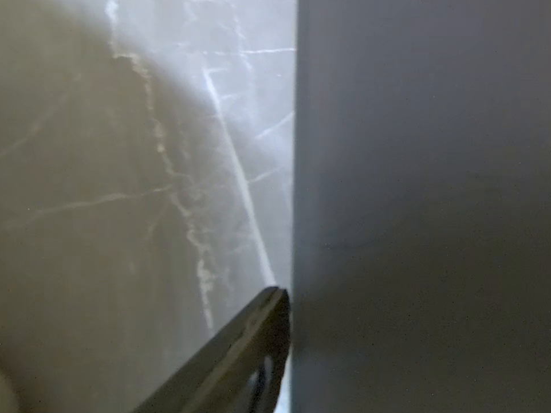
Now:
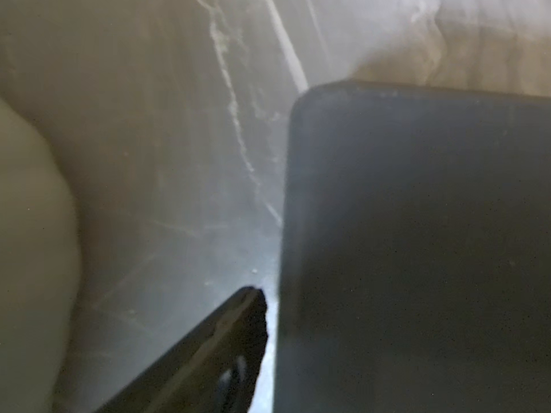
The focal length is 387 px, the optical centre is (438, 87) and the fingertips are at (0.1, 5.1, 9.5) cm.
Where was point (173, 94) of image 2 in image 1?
[152, 334]
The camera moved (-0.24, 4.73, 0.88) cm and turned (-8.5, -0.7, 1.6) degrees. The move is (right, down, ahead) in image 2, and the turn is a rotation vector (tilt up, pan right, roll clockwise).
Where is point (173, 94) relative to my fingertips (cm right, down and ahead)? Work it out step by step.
In image 1: (152, 334)
Lens distortion: small
Without the rotation = (152, 334) rotated by (8.5, 0.7, -1.6) degrees = (187, 265)
Parallax in y = 265 - 94 = 171 px
Pixels from centre = 265 - 87 = 178 px
Depth = (focal length * move down - pixels from centre * move ahead) / parallax = (387 * 4.73 - 178 * 0.88) / 171 = (1830.51 - 156.64) / 171 = 1673.87 / 171 = 9.8 cm
Right of the camera = (x - centre x) * depth / focal length = (173 - 438) * 9.8 / 387 = -6.7 cm
Down from the camera = (y - centre y) * depth / focal length = (94 - 87) * 9.8 / 387 = 0.2 cm
From the fingertips = (right, down, depth) - fingertips = (-6.7, 0.2, 9.8) - (0.1, 5.1, 9.5) = (-6.8, -4.9, 0.3) cm
Between the fingers? no
